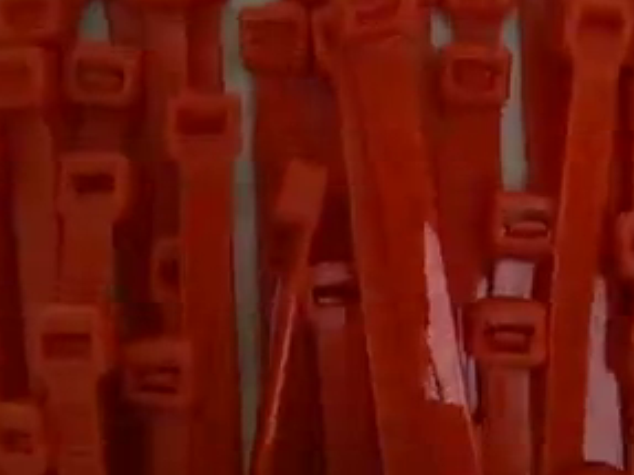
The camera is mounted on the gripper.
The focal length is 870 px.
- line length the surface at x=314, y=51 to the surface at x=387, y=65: 1 centimeter
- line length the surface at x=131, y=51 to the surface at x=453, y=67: 4 centimeters
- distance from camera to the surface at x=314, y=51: 11 centimeters
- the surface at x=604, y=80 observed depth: 10 centimeters
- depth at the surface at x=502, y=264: 11 centimeters
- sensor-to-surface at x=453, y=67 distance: 11 centimeters
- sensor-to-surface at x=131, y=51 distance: 11 centimeters
